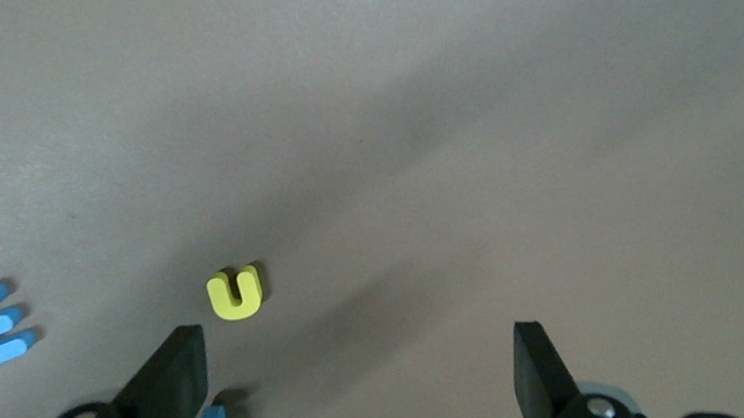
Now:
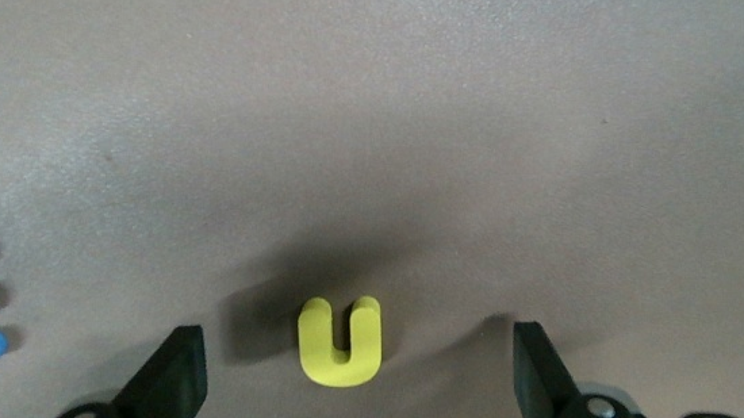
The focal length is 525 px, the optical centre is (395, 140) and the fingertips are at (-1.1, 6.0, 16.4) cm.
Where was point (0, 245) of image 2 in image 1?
[19, 280]
